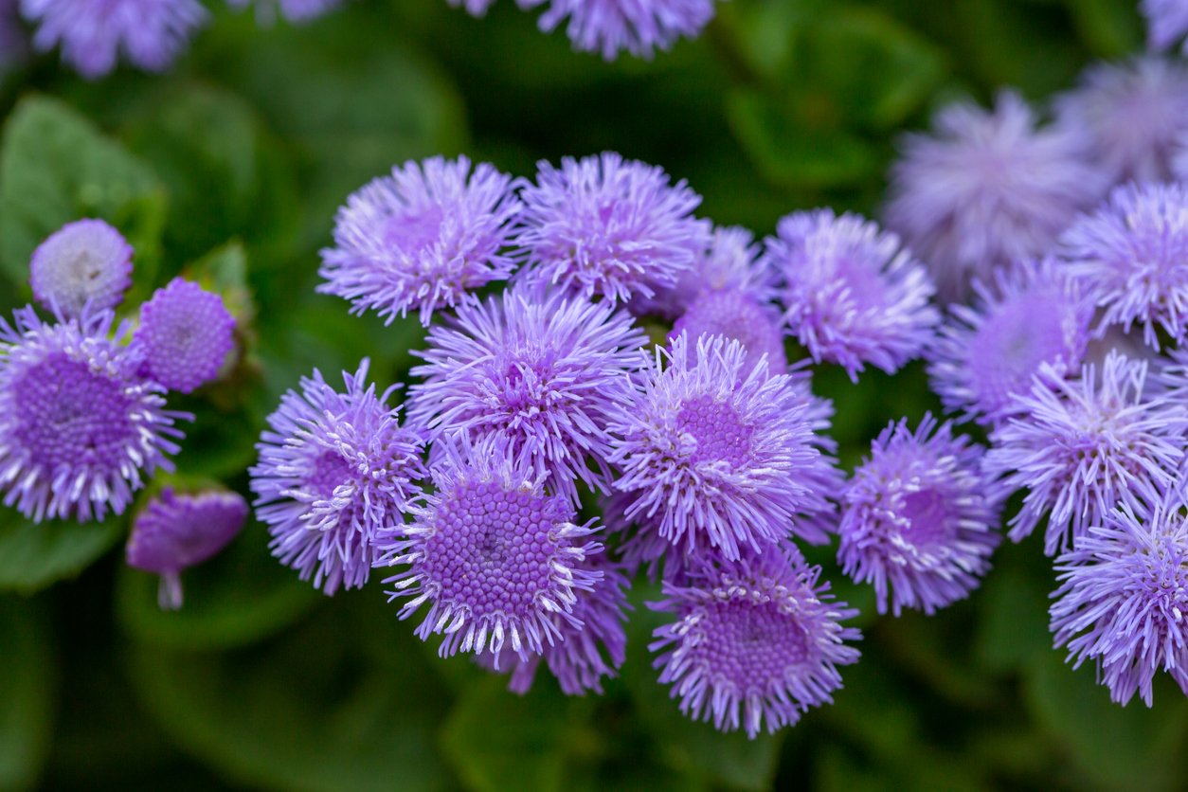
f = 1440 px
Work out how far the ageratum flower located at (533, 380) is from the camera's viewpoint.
It's 8.1cm away.
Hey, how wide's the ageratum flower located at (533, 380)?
1.3cm, roughly.
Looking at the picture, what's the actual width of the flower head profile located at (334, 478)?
Roughly 1.0cm.
